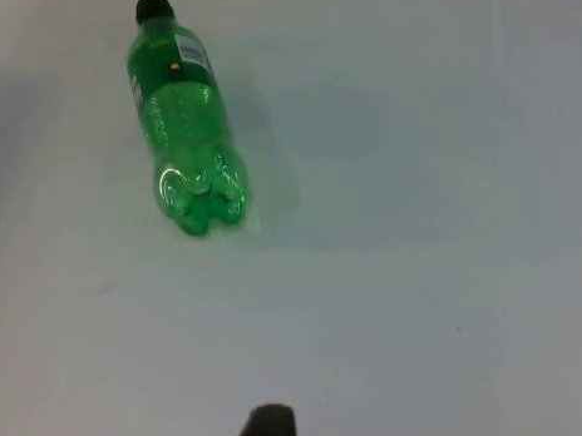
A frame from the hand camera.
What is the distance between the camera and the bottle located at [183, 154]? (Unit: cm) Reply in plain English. Roughly 49.3 centimetres.
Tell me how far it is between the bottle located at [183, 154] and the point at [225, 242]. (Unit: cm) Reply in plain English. 6.5 centimetres or so.
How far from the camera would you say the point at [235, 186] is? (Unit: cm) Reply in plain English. Approximately 49.5 centimetres.
